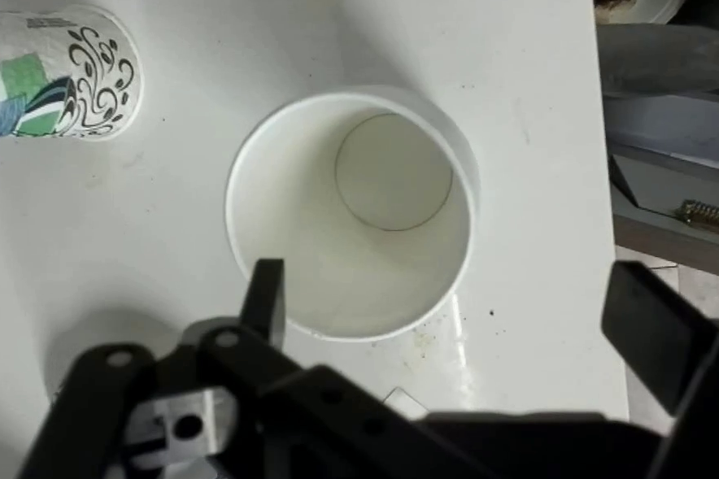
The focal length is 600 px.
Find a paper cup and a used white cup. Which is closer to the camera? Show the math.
Paper cup: pixel (6, 73), depth ≈ 29.9 cm
Used white cup: pixel (353, 179), depth ≈ 36.1 cm
Comparison: 29.9 < 36.1
Answer: paper cup
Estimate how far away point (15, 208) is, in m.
0.446
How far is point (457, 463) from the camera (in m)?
0.075
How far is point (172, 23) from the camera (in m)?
0.379
